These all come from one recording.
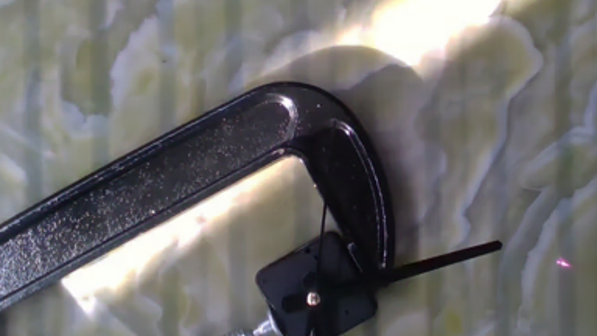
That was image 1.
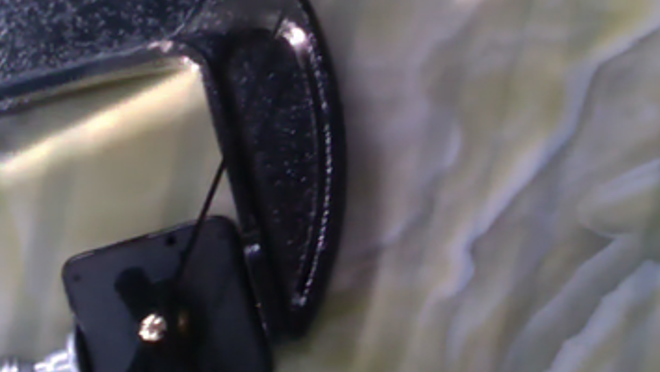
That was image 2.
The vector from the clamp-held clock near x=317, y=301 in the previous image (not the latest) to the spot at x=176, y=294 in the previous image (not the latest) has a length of 0.091m.
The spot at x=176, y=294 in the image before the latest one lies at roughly 0.425m from the camera.
